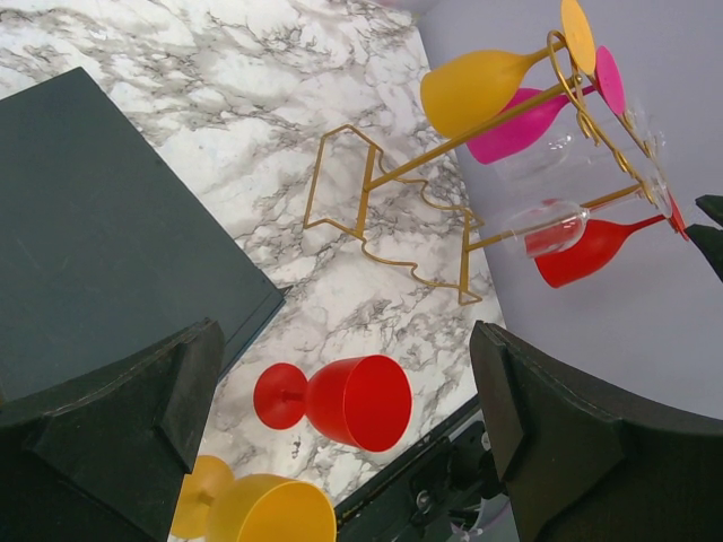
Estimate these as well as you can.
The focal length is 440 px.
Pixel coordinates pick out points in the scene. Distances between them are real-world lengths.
pixel (286,77) distance from pixel (164,227): 0.310 metres
pixel (286,77) depth estimate: 0.608 metres
more remote of pixel (272,481) and pixel (452,428): pixel (452,428)
pixel (462,306) distance to camera: 0.791 metres
